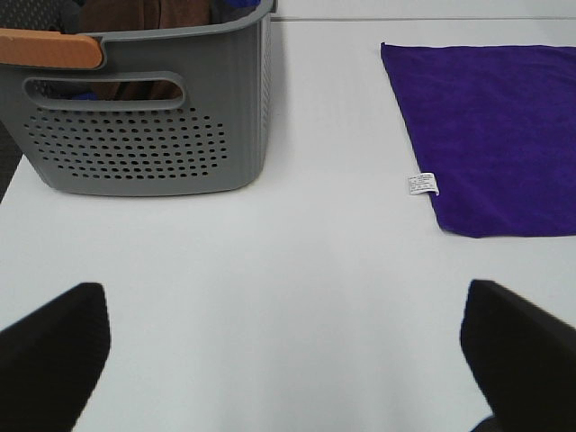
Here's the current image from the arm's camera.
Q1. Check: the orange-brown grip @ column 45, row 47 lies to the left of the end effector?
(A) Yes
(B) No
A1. A

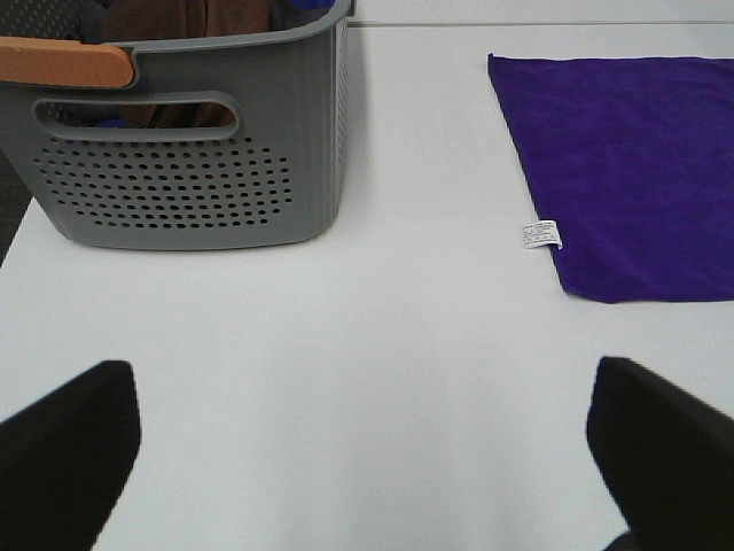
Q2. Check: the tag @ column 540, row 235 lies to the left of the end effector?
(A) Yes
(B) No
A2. B

